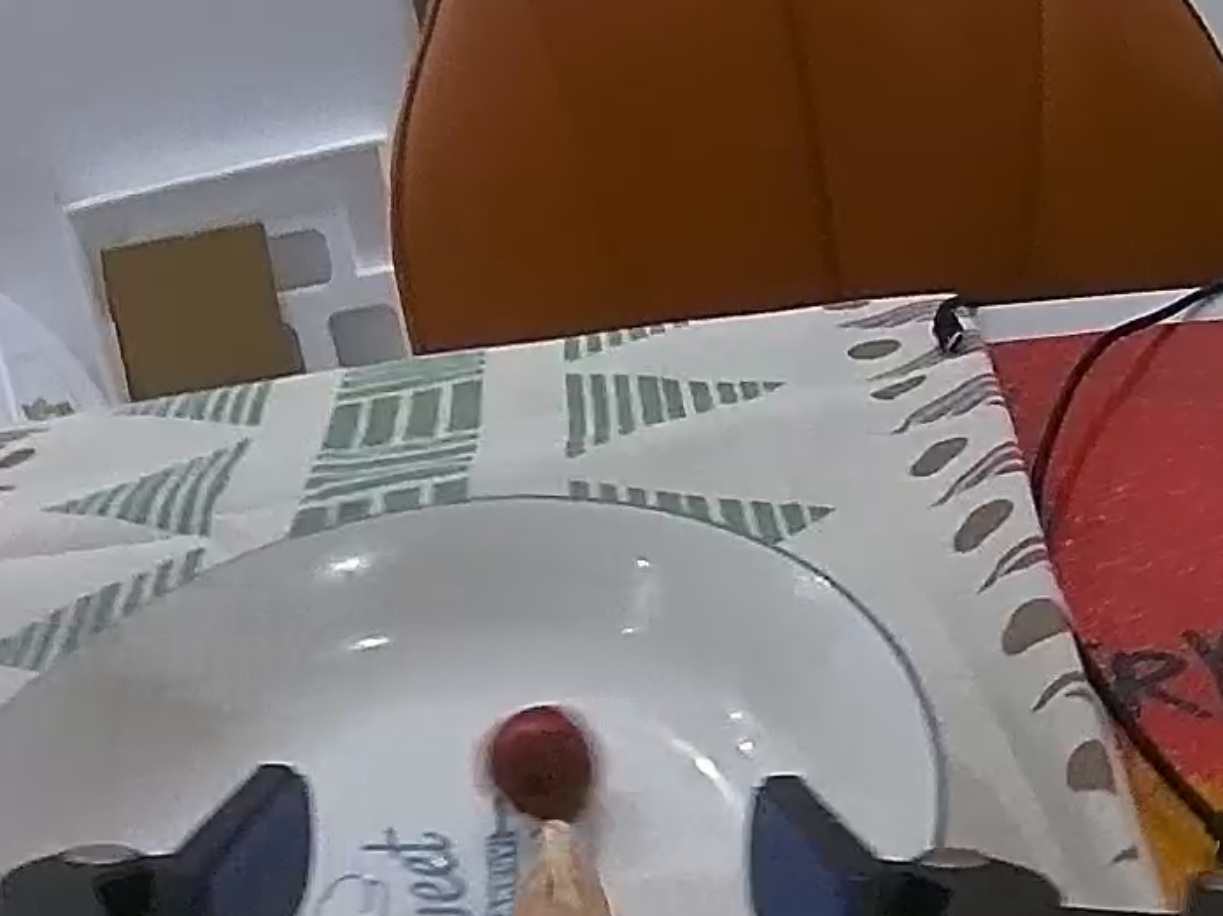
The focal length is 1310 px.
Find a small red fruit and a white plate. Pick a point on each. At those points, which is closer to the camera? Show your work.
Small red fruit: pixel (538, 762), depth ≈ 27.1 cm
White plate: pixel (363, 659), depth ≈ 31.5 cm
Depths: 27.1 < 31.5
Answer: small red fruit
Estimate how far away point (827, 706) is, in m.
0.25
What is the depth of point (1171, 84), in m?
0.62
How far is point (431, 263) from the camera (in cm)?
65.3
